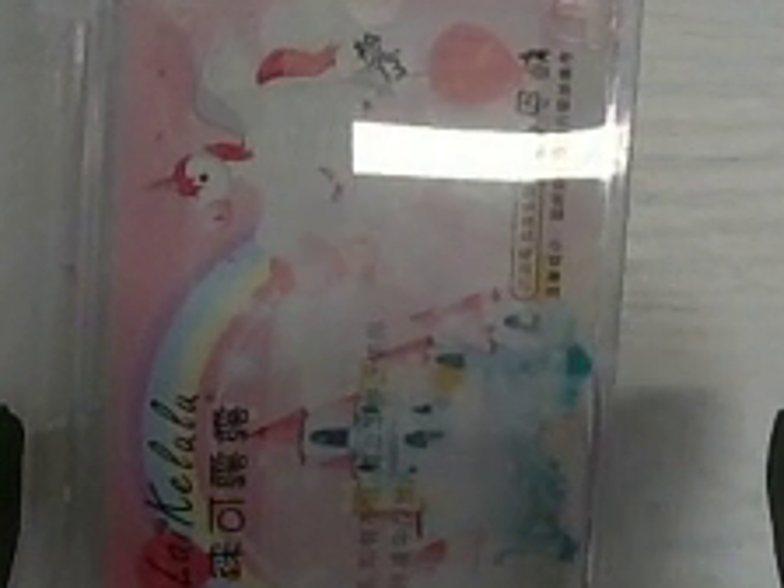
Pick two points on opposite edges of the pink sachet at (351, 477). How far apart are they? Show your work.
Physical size ≈ 6.0 cm
Edge pixels: (50, 465), (595, 488)
Apparent size = √((595 - 50)² + (488 - 465)²) = 545 px
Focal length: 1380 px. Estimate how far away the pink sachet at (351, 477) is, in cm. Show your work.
Depth = focal length · physical size / apparent size = 1380 · 6.0 / 545 = 15.2 cm
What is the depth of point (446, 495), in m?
0.15
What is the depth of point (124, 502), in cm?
14.6
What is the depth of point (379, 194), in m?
0.15
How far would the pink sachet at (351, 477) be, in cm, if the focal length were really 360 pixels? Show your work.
Depth = focal length · physical size / apparent size = 360 · 6.0 / 545 = 4.0 cm
